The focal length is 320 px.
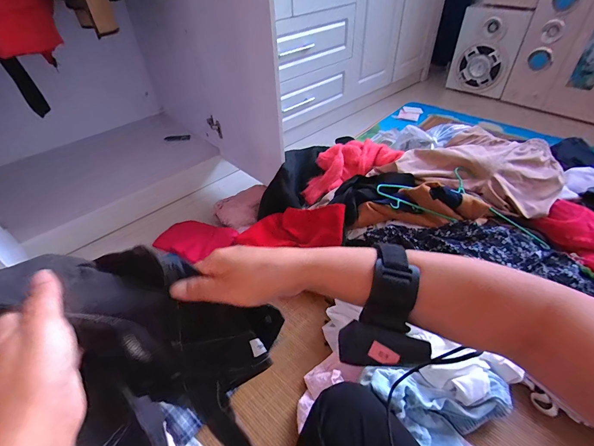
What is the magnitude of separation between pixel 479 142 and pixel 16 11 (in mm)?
1277

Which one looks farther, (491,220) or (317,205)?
(317,205)

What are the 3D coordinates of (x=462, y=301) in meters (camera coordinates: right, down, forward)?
(0.132, 0.063, 0.255)

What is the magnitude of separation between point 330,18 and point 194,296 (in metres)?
1.362

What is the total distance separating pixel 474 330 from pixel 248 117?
849mm

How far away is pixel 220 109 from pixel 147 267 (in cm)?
87.9

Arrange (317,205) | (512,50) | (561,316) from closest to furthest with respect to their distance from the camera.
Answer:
(561,316) < (317,205) < (512,50)

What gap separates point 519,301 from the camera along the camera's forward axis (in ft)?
0.789

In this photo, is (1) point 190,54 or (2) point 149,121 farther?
(2) point 149,121

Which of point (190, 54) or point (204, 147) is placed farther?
point (204, 147)

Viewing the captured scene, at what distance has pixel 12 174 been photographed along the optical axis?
115.3cm

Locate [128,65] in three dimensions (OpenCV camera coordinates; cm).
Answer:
(-65.9, -61.5, 124.4)

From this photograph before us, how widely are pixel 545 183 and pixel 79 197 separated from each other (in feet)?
5.310

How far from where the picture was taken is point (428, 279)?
0.871 ft

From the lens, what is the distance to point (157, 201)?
136.1 centimetres

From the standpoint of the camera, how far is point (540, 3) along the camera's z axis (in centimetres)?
172.2

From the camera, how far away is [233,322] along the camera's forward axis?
0.305 m

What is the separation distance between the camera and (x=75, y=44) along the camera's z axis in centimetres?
102.0

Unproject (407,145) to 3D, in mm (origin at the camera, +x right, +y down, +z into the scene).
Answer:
(404, -282, 1160)

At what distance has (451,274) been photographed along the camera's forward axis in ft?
0.856

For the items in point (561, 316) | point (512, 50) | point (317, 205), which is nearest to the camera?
point (561, 316)

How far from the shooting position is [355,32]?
4.670 ft

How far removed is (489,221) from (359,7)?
1.113 meters
